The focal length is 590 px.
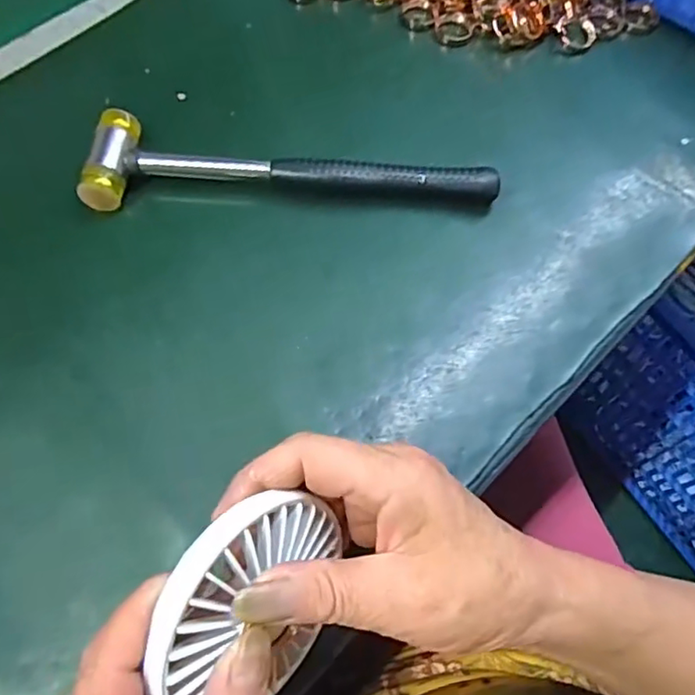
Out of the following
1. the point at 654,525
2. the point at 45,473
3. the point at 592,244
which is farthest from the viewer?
the point at 654,525

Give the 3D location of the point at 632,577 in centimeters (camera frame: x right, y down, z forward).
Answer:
(11.8, 9.5, 24.4)

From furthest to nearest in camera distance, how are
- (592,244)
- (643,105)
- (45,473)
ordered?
(643,105) > (592,244) > (45,473)

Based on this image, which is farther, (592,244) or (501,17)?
(501,17)

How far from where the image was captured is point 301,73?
41.1cm

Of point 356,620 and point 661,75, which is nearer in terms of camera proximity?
point 356,620

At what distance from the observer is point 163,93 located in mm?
396

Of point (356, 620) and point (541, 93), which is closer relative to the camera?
point (356, 620)

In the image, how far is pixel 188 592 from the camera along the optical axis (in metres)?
0.186

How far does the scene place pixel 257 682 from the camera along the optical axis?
19.6cm

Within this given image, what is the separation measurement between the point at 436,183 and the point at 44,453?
25.7 centimetres

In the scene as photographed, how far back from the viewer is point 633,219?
35.1cm

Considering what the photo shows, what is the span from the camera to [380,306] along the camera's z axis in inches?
13.13

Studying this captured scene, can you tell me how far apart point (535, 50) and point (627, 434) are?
2.323 feet

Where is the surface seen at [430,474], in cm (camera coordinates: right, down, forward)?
(3.0, 4.6, 21.2)

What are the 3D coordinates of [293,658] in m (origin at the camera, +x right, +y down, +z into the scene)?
(-0.022, 0.125, 0.239)

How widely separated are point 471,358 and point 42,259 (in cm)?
25.4

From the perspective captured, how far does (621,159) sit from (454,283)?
14.4 centimetres

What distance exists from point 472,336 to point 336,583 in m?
0.166

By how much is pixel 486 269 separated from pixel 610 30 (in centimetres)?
21.4

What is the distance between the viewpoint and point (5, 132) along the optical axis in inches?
15.12

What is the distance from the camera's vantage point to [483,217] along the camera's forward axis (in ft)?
1.180

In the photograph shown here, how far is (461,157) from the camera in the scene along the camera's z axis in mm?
385
